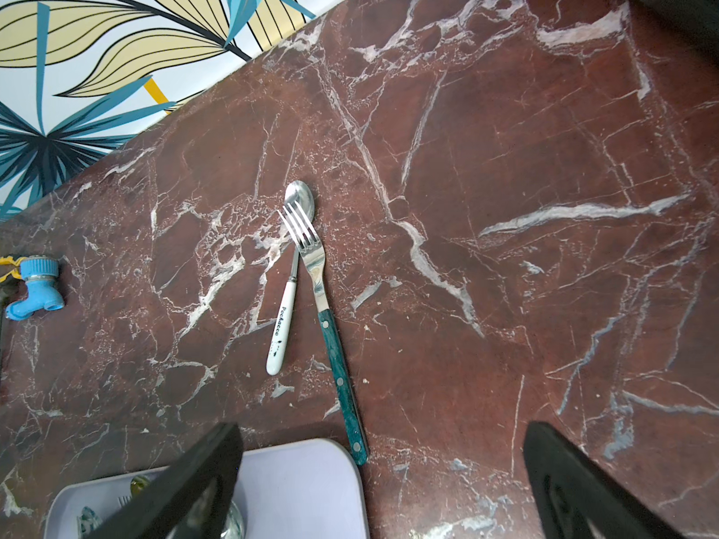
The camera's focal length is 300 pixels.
How far away does the surface at (645, 143) sit from the point where this was shot?
Answer: approx. 19.9 centimeters
How far away does the surface at (490, 53) sit from the point where this was shot?
Answer: approx. 26.6 centimeters
How far away does the surface at (326, 492) sit from the point where this was shot?
Answer: approx. 24.1 centimeters
How far away does the surface at (660, 93) sit from the point where this was shot?
Answer: approx. 20.2 centimeters
How far away does the surface at (578, 456) sit from the point where this was shot?
Answer: approx. 7.4 centimeters
How far away does the surface at (251, 381) sit from the point where this was shot?
Answer: approx. 30.0 centimeters
Is the surface at (26, 427) less than 35 centimeters out from the lens?
Answer: no
distance from the surface at (660, 93) to the surface at (326, 492)?
Answer: approx. 37.4 centimeters
